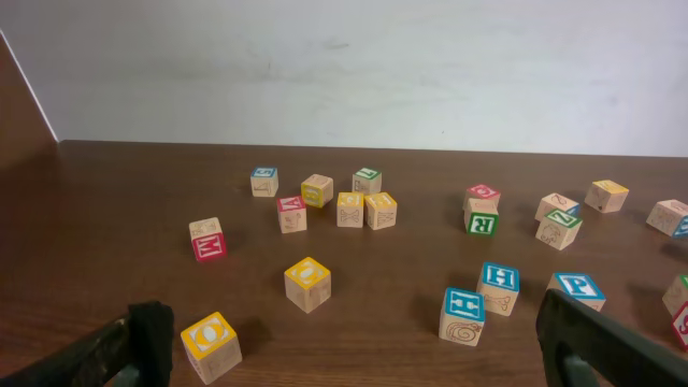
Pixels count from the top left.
A vertical line sweeps across the photo from left to right. Which does it reach last, the block located at (x=209, y=338) or the cube located at (x=462, y=313)? Answer in JSON. -> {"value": "the cube"}
Project the centers of the cube located at (x=462, y=313) and the block located at (x=209, y=338) onto the image's horizontal axis. Which end of the resulting interval, right or left, comes from the block located at (x=209, y=338)? Answer in JSON. -> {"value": "left"}
